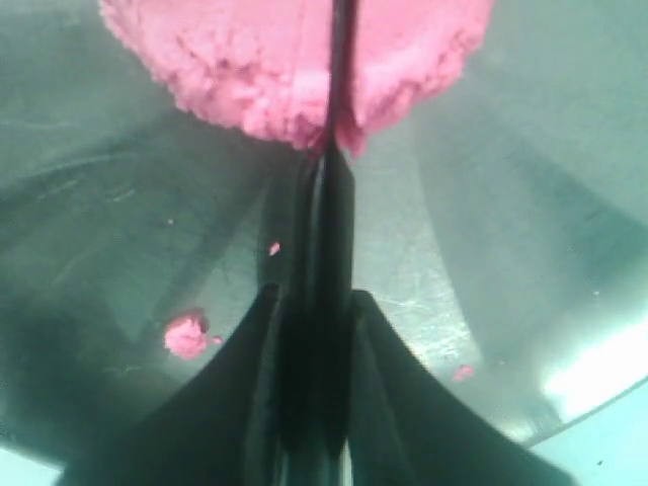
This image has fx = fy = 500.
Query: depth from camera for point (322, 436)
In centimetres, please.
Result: That's 10.6 cm.
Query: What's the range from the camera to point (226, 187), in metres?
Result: Somewhere near 0.113 m.
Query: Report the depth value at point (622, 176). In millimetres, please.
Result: Around 133 mm.
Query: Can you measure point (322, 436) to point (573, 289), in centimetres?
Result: I get 8.5 cm.
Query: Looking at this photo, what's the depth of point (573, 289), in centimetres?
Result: Somewhere near 14.4 cm.
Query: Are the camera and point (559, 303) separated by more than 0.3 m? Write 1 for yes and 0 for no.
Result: 0
